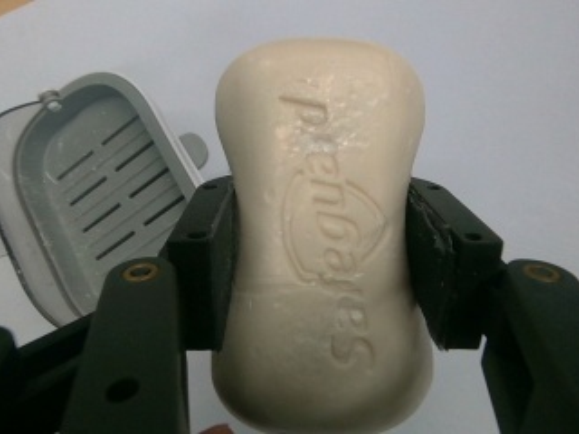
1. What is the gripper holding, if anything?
The gripper is holding a cream-coloured bar of soap with lettering pressed into it.
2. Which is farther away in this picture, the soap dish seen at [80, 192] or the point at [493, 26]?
Ranking the soap dish seen at [80, 192] and the point at [493, 26] by depth, the farther comes out as the point at [493, 26].
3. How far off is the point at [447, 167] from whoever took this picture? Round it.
The image puts the point at [447, 167] at a depth of 0.23 m.
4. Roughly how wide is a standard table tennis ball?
About 40 millimetres
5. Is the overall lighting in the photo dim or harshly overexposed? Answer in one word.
Dim
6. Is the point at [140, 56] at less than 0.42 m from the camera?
yep
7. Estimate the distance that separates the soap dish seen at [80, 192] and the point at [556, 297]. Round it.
The distance of the soap dish seen at [80, 192] from the point at [556, 297] is about 0.20 m.
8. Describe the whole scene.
A black two-fingered gripper is seen from above, with a cream-coloured bar of soap between its fingers. A grey slotted dish lies to the left. The background is a plain, pale surface.
